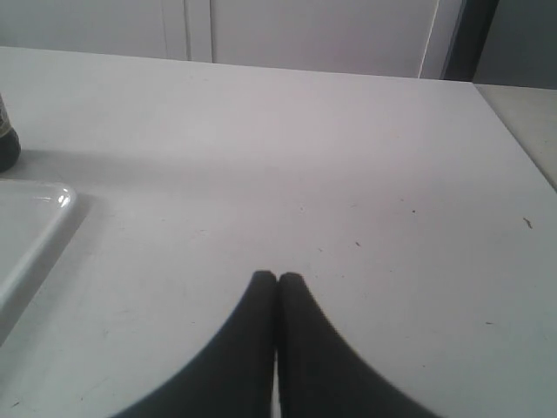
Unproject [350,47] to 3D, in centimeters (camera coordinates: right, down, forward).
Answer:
(18.4, -36.1, 108.3)

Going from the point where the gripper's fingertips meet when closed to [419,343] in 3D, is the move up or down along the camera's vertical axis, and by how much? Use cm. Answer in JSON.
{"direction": "down", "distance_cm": 7.2}

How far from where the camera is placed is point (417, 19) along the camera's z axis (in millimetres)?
1039

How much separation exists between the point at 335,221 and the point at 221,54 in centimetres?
84.9

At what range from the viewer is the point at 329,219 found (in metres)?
0.396

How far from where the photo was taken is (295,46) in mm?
1093

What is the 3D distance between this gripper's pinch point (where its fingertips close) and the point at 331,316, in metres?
0.202

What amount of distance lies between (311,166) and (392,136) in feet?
0.432

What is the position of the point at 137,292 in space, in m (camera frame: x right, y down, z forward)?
(-0.103, 0.075, 0.319)

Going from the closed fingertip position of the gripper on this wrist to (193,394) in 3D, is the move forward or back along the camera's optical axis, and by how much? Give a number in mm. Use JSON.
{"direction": "back", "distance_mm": 57}

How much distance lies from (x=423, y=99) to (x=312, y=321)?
1.964 ft

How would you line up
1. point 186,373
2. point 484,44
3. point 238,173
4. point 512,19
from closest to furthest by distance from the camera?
point 186,373 → point 238,173 → point 512,19 → point 484,44

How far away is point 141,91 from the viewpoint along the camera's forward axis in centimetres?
60.4

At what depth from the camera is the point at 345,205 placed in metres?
0.416

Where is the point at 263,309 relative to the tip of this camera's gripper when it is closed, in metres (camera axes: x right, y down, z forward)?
(-0.002, -0.006, -0.027)

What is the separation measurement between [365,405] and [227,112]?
1.721 feet

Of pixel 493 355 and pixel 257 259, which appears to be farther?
pixel 257 259

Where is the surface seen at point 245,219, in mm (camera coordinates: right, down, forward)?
(-29, 26, 390)

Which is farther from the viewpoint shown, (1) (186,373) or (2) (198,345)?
(2) (198,345)

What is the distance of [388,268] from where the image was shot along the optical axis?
1.150 feet

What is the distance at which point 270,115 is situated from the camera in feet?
1.844

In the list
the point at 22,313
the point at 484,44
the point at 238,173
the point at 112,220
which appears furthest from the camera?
the point at 484,44

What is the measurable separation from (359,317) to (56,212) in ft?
0.892

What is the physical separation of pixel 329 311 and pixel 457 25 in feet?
3.116

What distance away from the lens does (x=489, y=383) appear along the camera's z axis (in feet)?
0.904

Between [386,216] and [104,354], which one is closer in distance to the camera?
[104,354]

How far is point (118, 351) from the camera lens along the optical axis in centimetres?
28.0
